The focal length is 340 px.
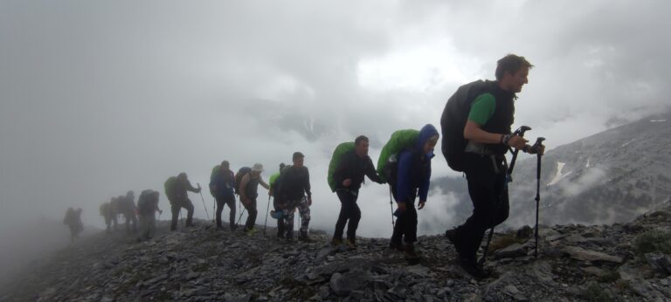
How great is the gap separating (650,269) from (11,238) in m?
87.1

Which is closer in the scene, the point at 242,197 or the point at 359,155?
the point at 359,155

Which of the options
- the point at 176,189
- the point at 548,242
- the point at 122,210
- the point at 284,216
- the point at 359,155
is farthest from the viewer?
the point at 122,210

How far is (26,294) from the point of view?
13.6 m

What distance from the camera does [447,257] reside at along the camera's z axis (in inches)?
292

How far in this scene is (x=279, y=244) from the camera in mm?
11406

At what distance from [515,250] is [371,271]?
274cm

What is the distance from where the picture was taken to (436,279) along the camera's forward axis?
230 inches

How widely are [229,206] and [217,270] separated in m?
7.24

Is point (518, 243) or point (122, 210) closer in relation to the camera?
point (518, 243)

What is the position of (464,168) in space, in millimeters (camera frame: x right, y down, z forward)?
(2107, 279, 5578)

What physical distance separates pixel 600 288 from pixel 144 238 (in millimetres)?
19960

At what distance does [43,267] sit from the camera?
67.8ft

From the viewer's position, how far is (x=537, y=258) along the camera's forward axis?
600 centimetres

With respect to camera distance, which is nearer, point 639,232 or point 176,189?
point 639,232

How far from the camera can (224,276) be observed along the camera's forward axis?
8.29 meters

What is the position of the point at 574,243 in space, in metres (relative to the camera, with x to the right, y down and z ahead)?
(4.60, 1.77, 6.57)

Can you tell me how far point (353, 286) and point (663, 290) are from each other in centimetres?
424

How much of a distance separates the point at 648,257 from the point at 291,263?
6629 millimetres

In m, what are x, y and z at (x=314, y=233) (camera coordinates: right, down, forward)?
(-1.02, 3.95, 16.31)

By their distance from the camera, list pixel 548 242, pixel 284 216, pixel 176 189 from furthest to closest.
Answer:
pixel 176 189 → pixel 284 216 → pixel 548 242

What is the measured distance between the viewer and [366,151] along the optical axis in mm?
9211

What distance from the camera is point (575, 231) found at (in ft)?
25.3
